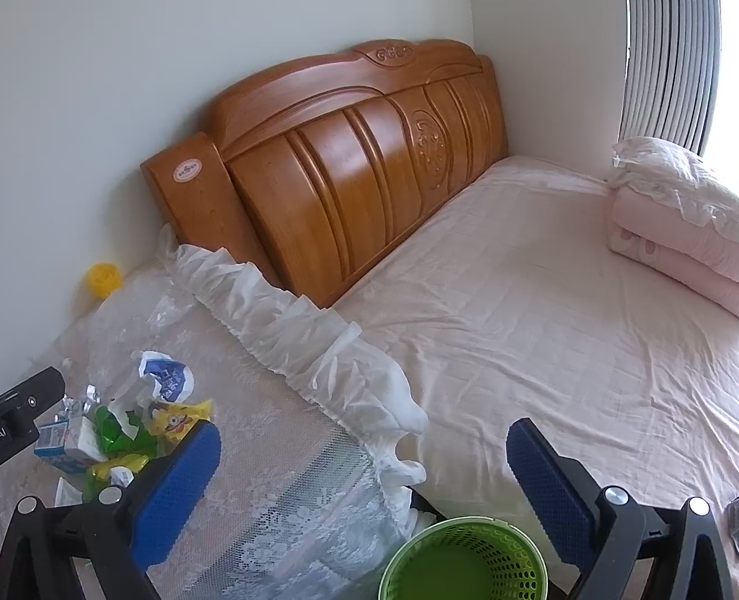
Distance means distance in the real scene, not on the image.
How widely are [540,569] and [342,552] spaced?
322 millimetres

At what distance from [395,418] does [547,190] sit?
4.089 feet

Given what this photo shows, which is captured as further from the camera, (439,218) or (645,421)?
(439,218)

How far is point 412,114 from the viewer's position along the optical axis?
92.8 cm

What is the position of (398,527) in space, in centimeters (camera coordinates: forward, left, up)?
(42.8, -4.5, -33.3)

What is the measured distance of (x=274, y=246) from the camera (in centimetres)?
69.5

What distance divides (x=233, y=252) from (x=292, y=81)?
409 mm

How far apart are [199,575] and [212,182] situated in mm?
621

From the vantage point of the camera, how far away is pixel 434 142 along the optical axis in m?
1.01

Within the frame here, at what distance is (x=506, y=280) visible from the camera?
34.40 inches

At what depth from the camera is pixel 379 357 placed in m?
0.36

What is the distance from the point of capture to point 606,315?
2.453ft

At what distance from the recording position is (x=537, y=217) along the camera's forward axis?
1.08 m

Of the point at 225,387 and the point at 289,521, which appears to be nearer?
the point at 289,521

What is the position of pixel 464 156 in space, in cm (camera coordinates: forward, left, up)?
(116.4, -34.7, 53.0)

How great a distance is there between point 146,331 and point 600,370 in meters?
0.86

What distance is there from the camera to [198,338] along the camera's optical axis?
1.372 feet

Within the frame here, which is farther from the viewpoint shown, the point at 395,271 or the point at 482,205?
the point at 482,205

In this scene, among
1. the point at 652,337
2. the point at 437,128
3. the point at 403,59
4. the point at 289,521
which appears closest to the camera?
the point at 289,521

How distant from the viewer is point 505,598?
0.43m

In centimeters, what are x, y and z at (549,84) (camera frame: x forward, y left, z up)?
(117.3, -80.2, 98.2)

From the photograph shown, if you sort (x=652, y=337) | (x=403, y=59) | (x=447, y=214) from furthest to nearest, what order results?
(x=447, y=214) > (x=403, y=59) > (x=652, y=337)

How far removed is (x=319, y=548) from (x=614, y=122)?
173.5 cm
